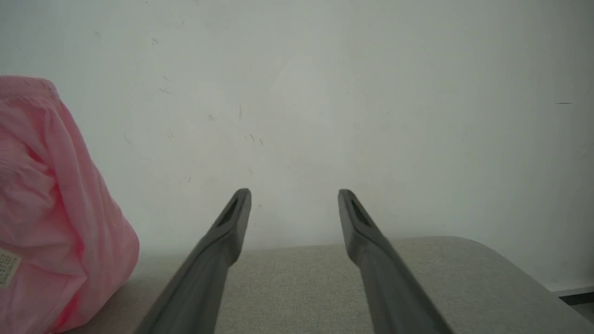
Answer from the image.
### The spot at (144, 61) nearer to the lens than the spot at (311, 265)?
No.

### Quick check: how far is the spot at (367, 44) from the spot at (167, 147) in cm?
44.7 cm.

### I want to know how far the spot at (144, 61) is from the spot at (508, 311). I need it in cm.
69.2 cm.

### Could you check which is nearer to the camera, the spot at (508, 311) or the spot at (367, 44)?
The spot at (508, 311).

